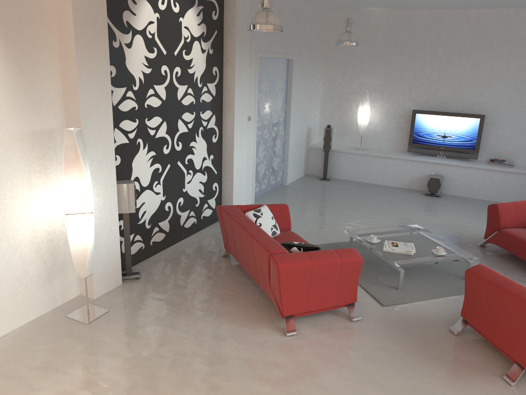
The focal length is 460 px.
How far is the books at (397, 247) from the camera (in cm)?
549.2
